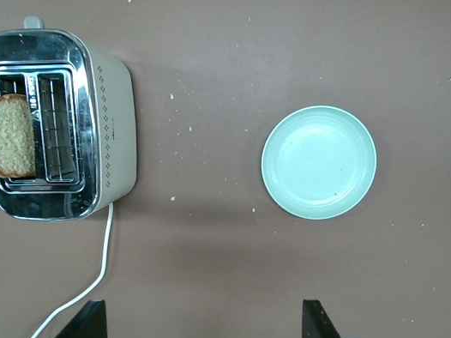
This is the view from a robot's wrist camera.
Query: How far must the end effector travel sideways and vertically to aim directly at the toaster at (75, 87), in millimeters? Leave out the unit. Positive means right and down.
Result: -180, -158
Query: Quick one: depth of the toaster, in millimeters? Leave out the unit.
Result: 415
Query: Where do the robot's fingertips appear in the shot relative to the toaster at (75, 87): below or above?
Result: below
